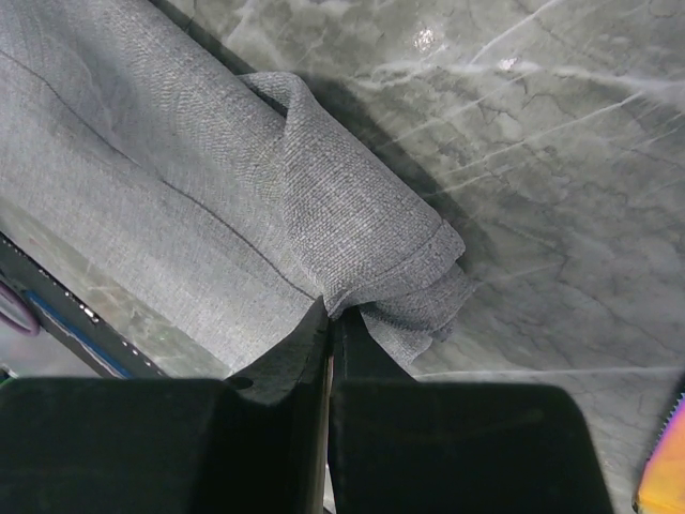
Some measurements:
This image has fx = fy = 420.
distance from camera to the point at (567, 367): 13.8 centimeters
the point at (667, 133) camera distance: 8.9 centimeters
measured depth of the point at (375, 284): 12.3 centimeters
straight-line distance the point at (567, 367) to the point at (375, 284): 7.3 centimeters
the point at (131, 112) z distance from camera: 15.3 centimeters
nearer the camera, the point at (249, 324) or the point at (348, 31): the point at (348, 31)
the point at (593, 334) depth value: 12.6 centimeters
